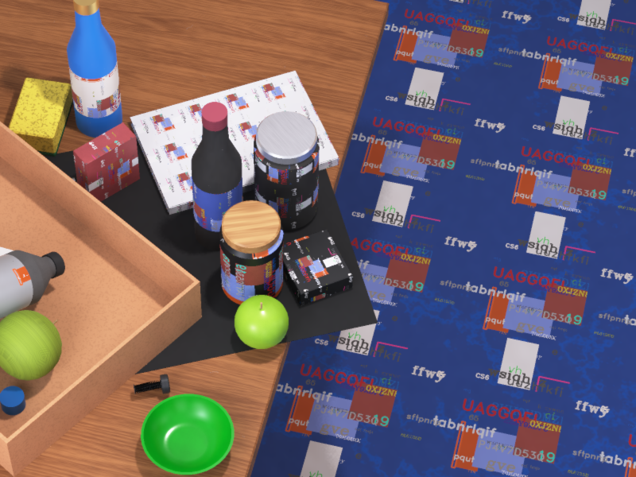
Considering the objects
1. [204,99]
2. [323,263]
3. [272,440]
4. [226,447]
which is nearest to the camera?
[226,447]

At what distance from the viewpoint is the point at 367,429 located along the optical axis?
300.4cm

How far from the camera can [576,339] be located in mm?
3107

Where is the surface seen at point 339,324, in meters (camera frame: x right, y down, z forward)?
(0.025, 0.103, 2.341)

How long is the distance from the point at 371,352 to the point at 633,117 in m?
0.671

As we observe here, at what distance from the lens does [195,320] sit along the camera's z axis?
2.336 metres

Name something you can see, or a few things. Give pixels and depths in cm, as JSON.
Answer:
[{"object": "box", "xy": [107, 162], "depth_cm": 239.4}]

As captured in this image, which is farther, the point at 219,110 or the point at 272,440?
the point at 272,440

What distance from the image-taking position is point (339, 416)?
3016 millimetres

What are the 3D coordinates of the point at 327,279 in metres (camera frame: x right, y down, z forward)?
(0.011, 0.049, 2.348)

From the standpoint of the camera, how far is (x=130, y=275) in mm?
2374

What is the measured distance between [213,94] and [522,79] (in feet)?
3.365

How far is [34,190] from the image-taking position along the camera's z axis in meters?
2.448

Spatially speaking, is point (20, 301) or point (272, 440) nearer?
point (20, 301)

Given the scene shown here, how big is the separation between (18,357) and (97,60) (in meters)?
0.395

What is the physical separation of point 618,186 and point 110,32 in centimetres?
105.3

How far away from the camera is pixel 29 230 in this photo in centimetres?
241.1

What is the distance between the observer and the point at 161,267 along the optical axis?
2.326m
